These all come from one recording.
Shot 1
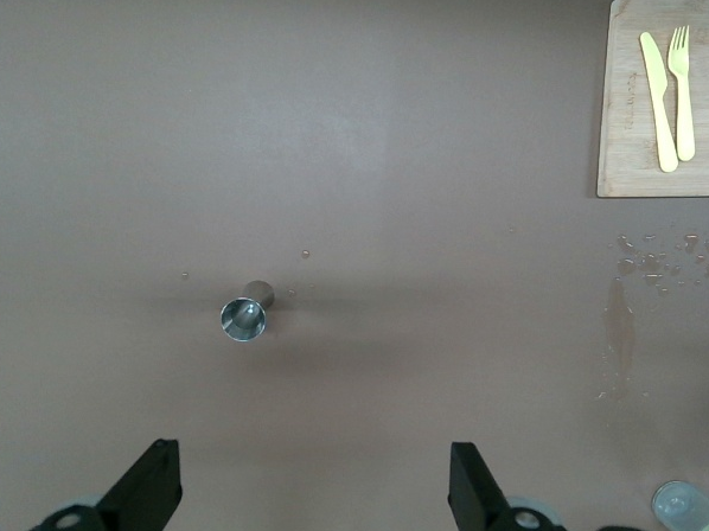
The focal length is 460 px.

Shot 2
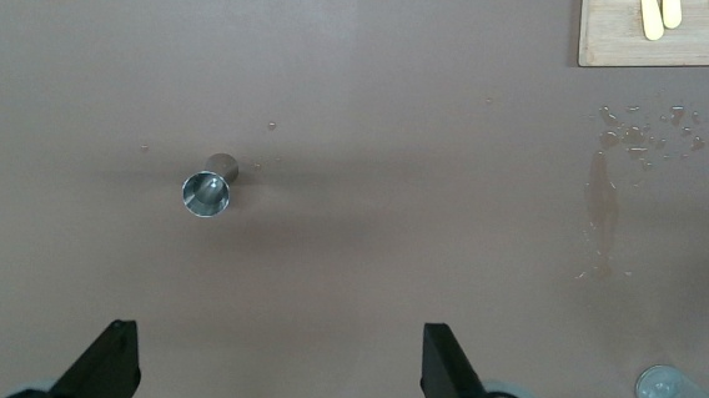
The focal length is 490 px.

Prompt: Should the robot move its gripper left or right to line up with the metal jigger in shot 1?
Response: left

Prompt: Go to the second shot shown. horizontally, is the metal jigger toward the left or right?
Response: left

